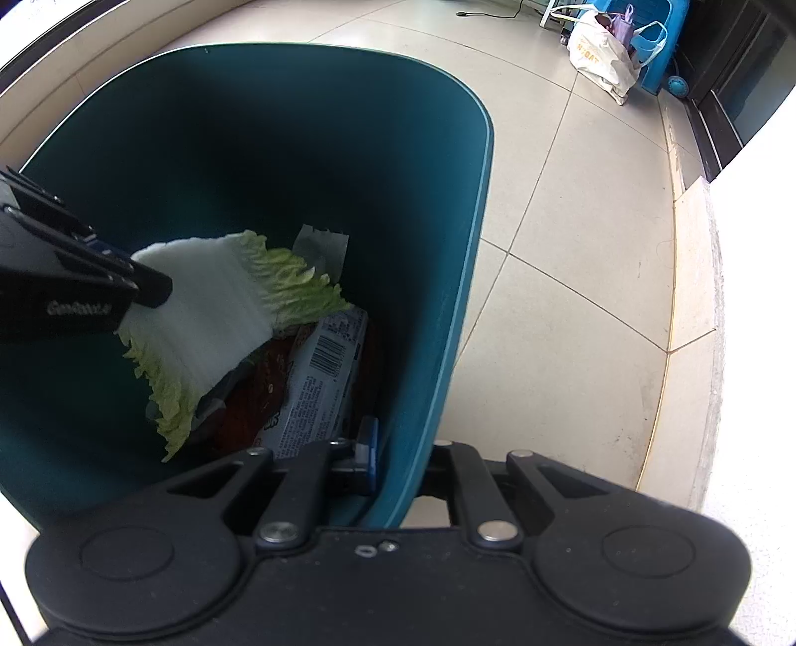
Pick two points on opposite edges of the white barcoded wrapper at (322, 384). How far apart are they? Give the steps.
Real size ≈ 5.2 cm
Opposite edges: (290, 370), (350, 397)
Size in the image = √((350 - 290)² + (397 - 370)²) = 66 px
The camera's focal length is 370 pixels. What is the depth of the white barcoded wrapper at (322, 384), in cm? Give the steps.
Distance from the camera = focal length × real size / size in the image = 370 × 5.2 / 66 = 29.2 cm
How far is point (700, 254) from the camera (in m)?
0.428
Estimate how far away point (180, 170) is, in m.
0.196
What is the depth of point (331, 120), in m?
0.169
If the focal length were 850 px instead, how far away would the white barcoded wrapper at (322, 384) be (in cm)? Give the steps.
Distance from the camera = focal length × real size / size in the image = 850 × 5.2 / 66 = 67.0 cm
